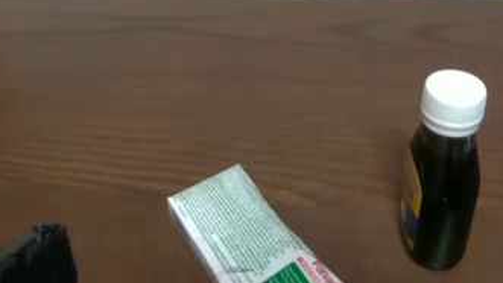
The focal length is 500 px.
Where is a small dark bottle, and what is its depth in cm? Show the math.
Location: (441, 171)
Edge pixels: (404, 165), (480, 173)
Span in the image = sqrt((480 - 404)^2 + (173 - 165)^2) = 76 px
True span: about 3.8 cm
Depth = focal length * true span / span in the image = 500 * 3.8 / 76 = 25.0 cm
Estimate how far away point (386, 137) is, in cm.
37.5
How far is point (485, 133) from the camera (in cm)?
37.5
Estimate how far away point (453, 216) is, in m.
0.25
